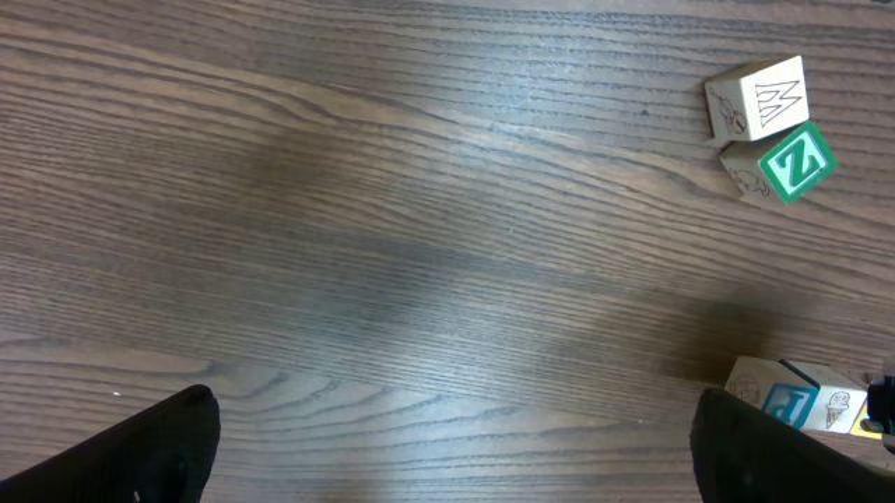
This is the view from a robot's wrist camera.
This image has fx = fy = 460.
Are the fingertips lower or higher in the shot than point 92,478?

higher

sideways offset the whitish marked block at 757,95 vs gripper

right by 14.2 cm

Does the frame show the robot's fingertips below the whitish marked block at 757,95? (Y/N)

Y

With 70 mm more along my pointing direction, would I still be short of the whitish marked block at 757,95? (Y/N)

Y

